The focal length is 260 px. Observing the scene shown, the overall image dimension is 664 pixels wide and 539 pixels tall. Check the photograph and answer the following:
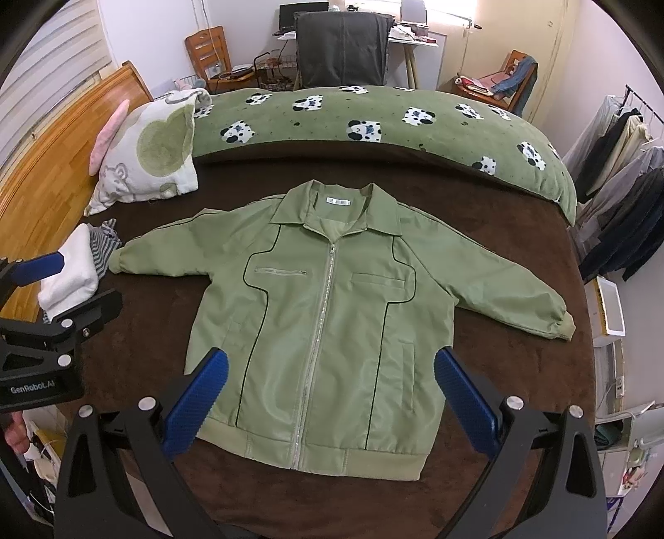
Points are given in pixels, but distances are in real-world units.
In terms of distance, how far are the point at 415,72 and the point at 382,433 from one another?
6.100 feet

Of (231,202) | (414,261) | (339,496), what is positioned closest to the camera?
(339,496)

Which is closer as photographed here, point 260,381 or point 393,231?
point 260,381

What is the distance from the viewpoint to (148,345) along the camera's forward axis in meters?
0.468

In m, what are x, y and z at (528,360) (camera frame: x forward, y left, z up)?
(0.423, -0.442, -0.189)

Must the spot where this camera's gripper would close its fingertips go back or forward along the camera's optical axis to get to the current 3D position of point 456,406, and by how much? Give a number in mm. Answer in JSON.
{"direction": "back", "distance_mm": 41}

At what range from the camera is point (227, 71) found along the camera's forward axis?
1.431 meters

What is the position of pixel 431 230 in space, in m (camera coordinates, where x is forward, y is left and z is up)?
(0.579, -0.242, 0.110)

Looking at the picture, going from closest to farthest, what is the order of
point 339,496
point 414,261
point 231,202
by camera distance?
point 339,496, point 414,261, point 231,202

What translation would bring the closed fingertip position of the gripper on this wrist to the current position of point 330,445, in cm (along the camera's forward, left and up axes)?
(23.6, 0.1, -24.9)

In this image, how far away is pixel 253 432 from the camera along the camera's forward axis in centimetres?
37.3

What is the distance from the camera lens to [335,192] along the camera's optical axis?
2.117 feet

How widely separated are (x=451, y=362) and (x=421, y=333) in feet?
1.288

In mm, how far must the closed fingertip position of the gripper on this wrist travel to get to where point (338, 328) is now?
358

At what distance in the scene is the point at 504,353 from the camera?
44.0cm

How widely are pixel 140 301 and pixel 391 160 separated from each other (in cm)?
78.7

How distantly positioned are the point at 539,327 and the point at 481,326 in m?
0.161

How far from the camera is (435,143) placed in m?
0.609

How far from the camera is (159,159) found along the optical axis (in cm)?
61.1

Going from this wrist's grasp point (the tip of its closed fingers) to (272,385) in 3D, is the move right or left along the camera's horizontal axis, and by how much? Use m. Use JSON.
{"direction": "left", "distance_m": 0.105}

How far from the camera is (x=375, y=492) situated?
0.325 meters

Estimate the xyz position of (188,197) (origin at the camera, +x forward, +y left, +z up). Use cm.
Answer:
(68.4, 44.3, 24.4)

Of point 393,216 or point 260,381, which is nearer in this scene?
point 260,381

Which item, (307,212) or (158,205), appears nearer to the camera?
(307,212)

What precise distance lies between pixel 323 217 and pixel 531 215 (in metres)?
0.652

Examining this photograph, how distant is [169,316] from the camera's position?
0.505 meters

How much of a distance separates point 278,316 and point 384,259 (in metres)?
0.256
